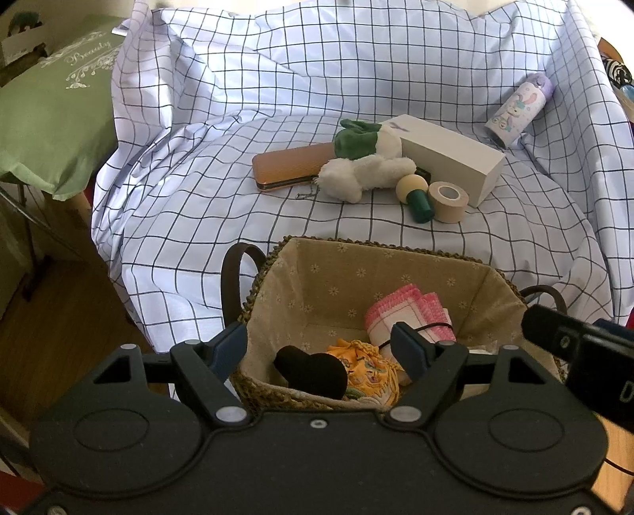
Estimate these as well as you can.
Are the camera and pixel 441,386 separated by more than 20 cm?
No

closer one? pixel 241,381 / pixel 139,48
Pixel 241,381

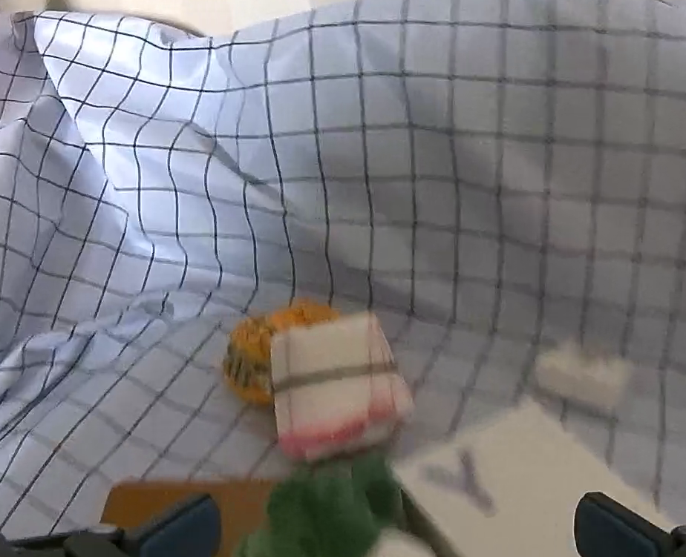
Are the camera and pixel 61,297 separated by more than 64 cm?
No

closer one? pixel 658,311 / pixel 172,403
Pixel 658,311

